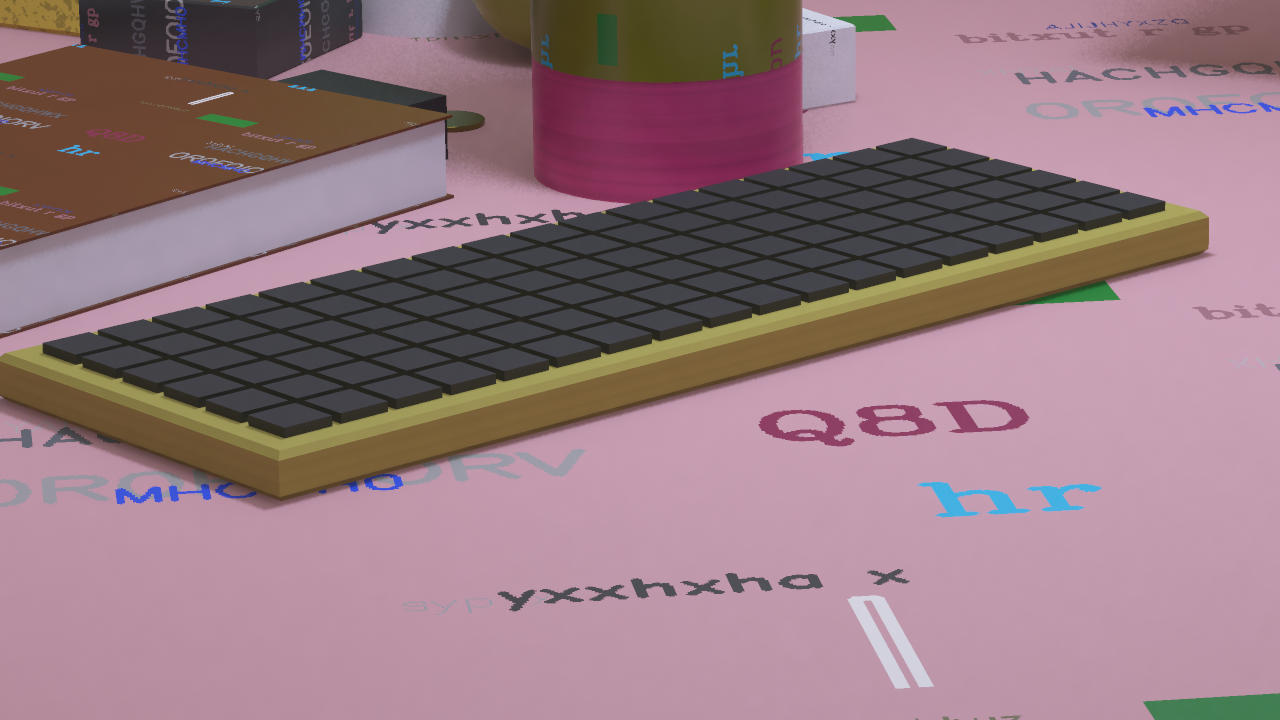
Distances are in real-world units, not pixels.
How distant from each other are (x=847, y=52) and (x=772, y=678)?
0.58 metres

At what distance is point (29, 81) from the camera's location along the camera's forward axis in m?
1.75

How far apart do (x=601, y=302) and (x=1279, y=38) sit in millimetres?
463

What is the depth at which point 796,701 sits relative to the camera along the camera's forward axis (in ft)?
4.11

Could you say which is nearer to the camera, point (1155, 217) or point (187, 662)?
point (187, 662)

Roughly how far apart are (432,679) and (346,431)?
0.522 ft

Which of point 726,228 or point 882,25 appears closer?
point 726,228

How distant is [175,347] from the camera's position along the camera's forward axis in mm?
1485

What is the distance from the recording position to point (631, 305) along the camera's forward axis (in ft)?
4.99

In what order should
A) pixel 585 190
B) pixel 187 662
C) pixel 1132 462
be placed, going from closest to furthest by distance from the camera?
pixel 187 662, pixel 1132 462, pixel 585 190

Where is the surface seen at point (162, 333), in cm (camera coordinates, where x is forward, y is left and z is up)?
(149.8, 13.5, 0.7)

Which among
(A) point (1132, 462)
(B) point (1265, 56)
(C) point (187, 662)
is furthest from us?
(B) point (1265, 56)

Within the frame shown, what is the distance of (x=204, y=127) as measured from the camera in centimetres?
168.6

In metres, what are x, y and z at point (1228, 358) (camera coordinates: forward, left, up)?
(1.521, -0.168, 0.000)

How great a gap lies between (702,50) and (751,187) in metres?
0.06

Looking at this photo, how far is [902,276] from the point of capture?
5.103 ft

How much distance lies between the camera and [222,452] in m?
1.42

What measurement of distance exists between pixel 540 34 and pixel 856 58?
0.21m

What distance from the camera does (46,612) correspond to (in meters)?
1.32

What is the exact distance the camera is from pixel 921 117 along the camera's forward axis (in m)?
1.80

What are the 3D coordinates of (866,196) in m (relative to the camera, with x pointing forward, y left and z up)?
(1.634, -0.070, 0.050)

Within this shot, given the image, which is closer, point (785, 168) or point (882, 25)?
point (785, 168)

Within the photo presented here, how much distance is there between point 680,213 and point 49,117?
0.22m
